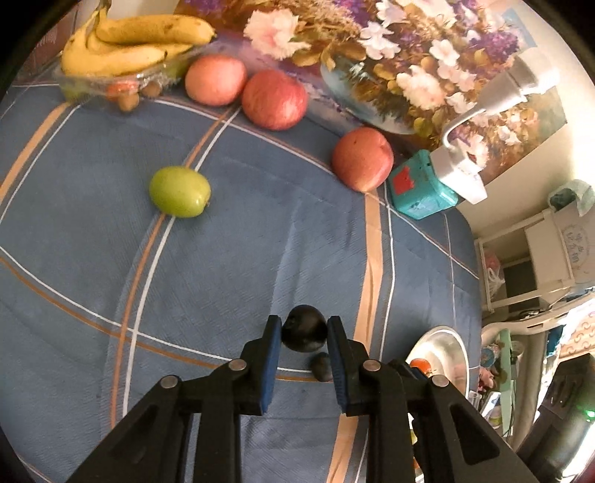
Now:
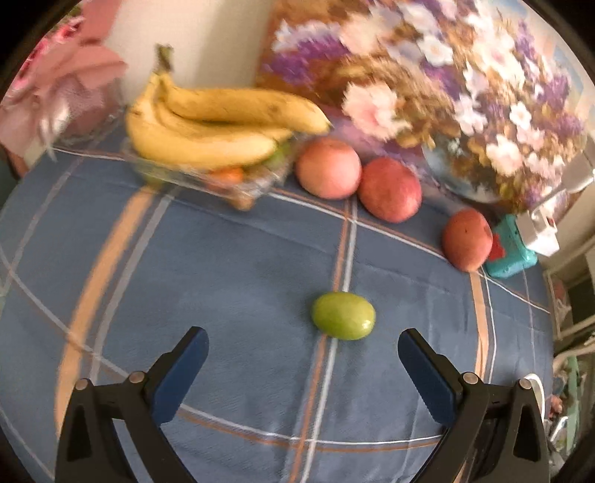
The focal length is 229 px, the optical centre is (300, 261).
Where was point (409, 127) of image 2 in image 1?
[307, 47]
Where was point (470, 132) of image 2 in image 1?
[378, 57]
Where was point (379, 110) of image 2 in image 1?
[278, 32]
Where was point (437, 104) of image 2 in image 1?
[341, 28]
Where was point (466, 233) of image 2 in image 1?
[355, 144]
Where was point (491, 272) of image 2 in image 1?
[398, 206]
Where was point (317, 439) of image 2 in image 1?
[138, 331]
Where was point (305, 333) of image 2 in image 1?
[144, 210]
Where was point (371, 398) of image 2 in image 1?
[203, 293]
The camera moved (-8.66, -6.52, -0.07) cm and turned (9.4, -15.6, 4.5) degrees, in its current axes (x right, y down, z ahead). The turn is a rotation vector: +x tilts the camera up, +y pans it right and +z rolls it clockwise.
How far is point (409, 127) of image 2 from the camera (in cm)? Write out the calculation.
Match in image 1: (307, 47)
Lens distortion: too large to triangulate
Estimated depth ~ 21.9 cm
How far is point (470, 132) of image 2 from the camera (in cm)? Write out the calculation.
Match in image 1: (378, 57)
Lens distortion: too large to triangulate
Estimated depth ~ 19.4 cm
